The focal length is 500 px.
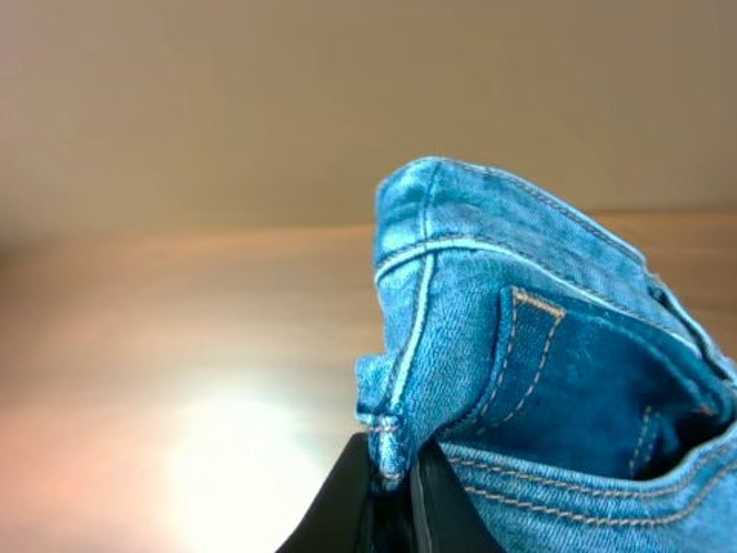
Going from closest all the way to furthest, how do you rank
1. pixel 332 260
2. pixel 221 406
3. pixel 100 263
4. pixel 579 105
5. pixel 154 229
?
pixel 579 105 → pixel 221 406 → pixel 332 260 → pixel 154 229 → pixel 100 263

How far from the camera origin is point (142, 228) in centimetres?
64.9

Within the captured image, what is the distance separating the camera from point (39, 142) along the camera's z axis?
525 mm

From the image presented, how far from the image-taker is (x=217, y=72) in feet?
1.37

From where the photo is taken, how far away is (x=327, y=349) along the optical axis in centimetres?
52.0

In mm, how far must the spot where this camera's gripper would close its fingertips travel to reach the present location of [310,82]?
375

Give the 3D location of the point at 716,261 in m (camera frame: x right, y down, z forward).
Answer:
(0.310, -0.013, 0.428)

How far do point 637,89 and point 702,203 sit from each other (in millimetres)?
162

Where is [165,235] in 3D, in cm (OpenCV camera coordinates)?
(-26.5, -5.3, 66.1)

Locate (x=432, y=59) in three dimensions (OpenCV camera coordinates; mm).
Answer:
(49, -165, 376)

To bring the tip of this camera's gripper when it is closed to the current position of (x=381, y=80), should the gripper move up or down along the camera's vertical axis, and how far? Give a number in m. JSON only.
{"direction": "up", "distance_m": 0.192}

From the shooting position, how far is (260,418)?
50.4cm

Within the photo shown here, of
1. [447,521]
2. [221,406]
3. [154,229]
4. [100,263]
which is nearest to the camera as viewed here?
[447,521]

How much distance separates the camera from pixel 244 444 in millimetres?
493

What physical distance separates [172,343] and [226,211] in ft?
0.55

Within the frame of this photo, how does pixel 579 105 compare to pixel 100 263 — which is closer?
pixel 579 105

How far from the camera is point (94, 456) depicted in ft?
1.79

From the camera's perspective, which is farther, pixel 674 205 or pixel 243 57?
pixel 674 205

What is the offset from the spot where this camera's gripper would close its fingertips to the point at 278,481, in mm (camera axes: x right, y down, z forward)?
(-86, 154, 366)

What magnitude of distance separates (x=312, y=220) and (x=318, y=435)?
0.24 metres

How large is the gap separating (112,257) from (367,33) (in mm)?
534

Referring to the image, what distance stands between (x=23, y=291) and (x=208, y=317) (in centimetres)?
35.6

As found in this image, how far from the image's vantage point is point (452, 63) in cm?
37.8

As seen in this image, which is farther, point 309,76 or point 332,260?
point 332,260

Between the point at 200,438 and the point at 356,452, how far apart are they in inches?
19.04

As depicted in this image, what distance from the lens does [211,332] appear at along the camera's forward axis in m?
0.59

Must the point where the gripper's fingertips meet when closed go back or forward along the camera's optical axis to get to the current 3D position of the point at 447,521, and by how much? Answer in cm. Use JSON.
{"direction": "back", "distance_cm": 3.5}
